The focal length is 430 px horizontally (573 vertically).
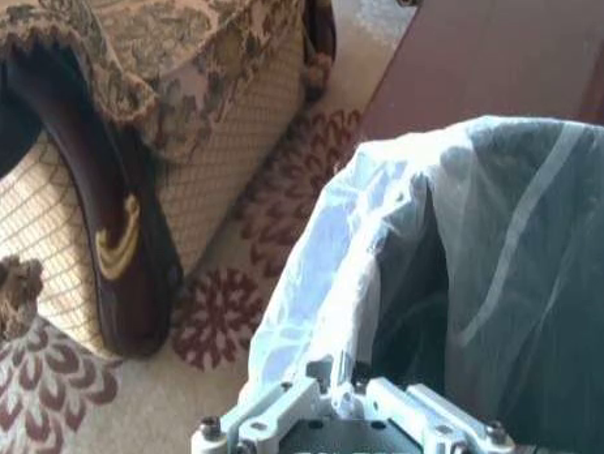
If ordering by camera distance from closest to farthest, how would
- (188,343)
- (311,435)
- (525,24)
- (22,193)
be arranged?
(311,435) < (525,24) < (22,193) < (188,343)

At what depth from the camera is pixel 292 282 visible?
0.24 meters

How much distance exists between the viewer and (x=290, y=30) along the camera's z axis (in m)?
1.09

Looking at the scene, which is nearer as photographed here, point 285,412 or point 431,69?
point 285,412

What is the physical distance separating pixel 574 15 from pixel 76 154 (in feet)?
2.50

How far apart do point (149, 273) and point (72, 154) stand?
0.843 ft

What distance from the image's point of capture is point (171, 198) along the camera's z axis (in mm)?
885

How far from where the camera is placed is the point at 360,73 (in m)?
1.47

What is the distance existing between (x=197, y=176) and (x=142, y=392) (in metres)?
0.37

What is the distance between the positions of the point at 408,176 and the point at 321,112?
1.19m

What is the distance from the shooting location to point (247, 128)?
1064 mm

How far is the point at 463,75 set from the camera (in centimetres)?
52.7

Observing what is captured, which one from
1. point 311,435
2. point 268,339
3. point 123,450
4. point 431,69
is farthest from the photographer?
point 123,450

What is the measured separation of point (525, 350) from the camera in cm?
24.6

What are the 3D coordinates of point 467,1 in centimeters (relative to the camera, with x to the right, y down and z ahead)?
(25.7, -26.1, 64.3)

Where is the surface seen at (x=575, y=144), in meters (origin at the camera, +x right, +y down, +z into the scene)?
(0.144, -0.033, 0.215)

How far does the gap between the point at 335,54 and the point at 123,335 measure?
0.92 m

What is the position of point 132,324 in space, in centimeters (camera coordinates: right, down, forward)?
(-33.4, 14.4, 84.7)

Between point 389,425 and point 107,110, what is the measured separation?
0.65m

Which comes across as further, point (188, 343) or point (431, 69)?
point (188, 343)

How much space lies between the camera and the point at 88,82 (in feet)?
2.03

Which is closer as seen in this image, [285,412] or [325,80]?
[285,412]

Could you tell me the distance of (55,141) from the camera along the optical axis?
0.64 m
